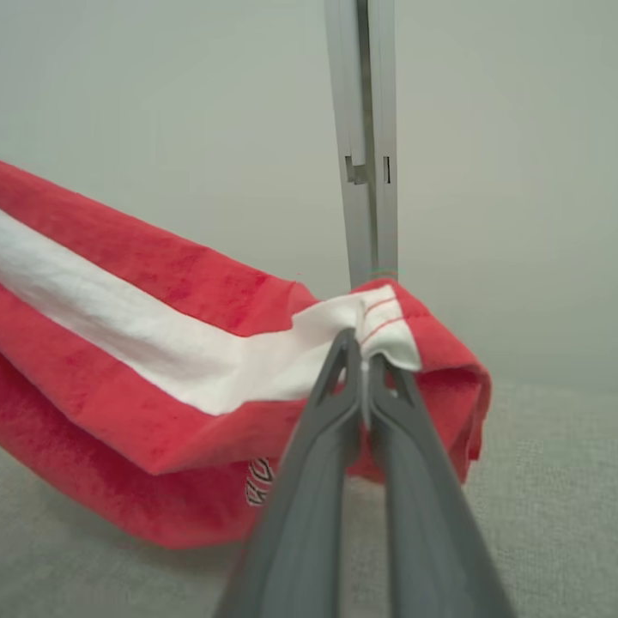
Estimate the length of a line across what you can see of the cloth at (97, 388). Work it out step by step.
Physical size ≈ 11.9 cm
Opposite edges: (61, 490), (155, 228)
Apparent size = √((155 − 61)² + (490 − 228)²) = 278 px
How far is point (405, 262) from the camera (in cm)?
63.8
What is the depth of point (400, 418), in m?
0.08
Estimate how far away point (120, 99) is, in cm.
65.8
